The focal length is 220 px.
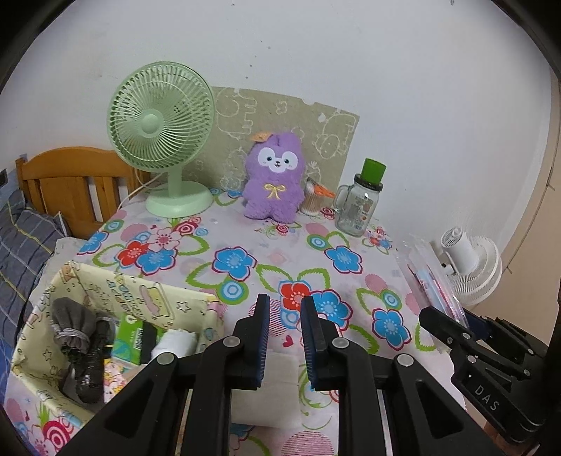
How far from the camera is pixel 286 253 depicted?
0.408 metres

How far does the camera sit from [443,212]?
63.2cm

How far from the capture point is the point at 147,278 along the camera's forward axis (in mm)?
287

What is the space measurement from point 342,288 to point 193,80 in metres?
0.435

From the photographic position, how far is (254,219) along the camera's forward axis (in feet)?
1.577

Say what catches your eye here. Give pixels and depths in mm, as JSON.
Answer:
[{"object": "fabric bin", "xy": [196, 301], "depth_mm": 181}]

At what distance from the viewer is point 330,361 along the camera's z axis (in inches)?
2.90

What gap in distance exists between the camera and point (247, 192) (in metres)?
0.467

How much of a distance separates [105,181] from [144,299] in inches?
23.83

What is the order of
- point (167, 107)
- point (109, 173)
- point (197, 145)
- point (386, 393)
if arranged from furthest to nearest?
point (109, 173) → point (197, 145) → point (167, 107) → point (386, 393)

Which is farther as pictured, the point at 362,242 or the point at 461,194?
the point at 461,194

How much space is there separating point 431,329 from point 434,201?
0.671m

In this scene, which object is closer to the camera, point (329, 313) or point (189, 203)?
point (329, 313)

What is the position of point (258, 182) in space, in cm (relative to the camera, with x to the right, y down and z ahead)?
(-5.2, -13.6, 45.6)

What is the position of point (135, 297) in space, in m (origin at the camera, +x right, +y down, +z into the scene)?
(-0.149, 0.054, 0.178)

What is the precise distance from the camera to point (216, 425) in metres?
0.040

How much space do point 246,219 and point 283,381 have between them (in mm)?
351

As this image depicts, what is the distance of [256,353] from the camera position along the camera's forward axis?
7.5 cm
